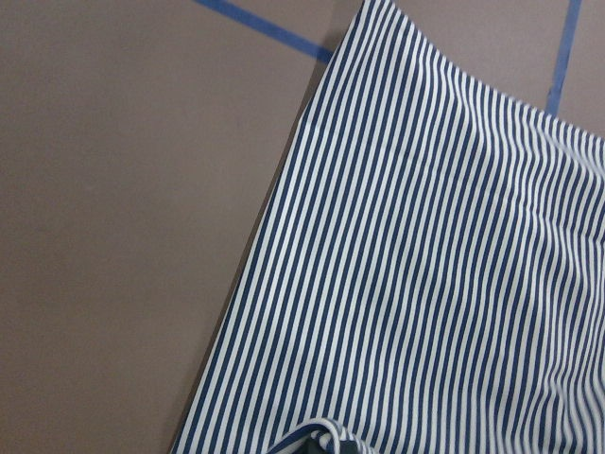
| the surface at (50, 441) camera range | 0.221 m |
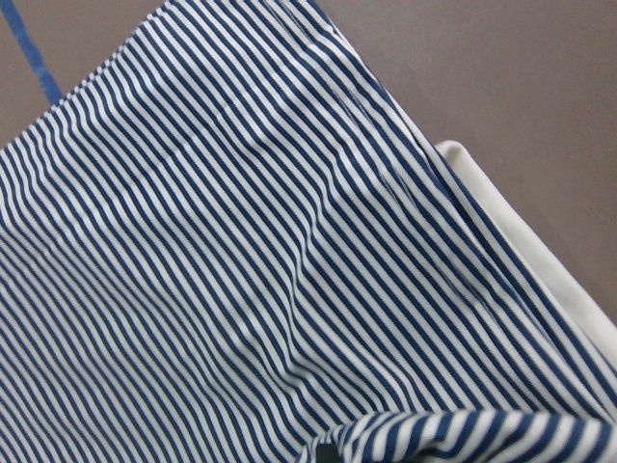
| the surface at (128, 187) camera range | 0.258 m |
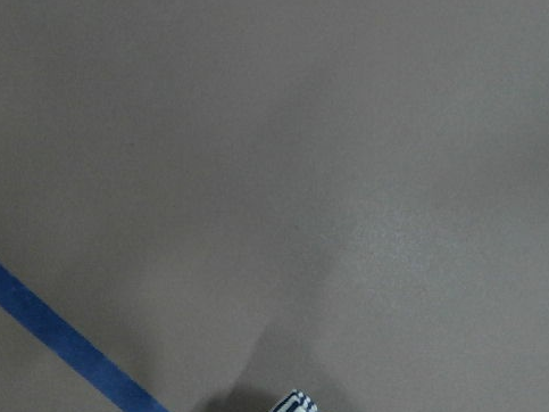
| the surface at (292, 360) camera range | 0.203 m |
